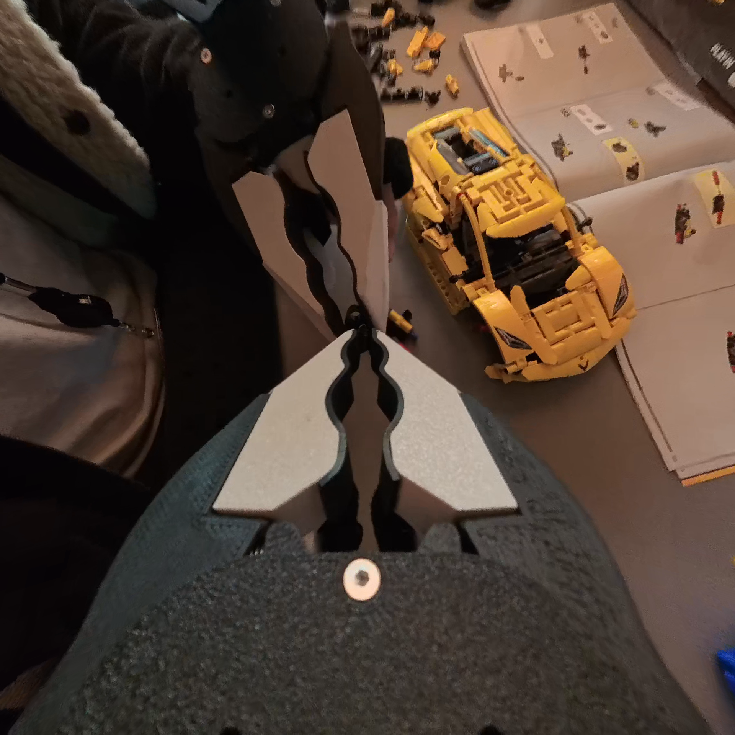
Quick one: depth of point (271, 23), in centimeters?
Somewhere near 13.4cm.
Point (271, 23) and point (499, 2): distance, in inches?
That's roughly 17.5in.
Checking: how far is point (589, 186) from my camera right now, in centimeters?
I'd estimate 29.8cm.
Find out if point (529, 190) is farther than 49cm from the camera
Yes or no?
No
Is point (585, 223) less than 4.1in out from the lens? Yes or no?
No
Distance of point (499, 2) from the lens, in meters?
Approximately 0.384m.
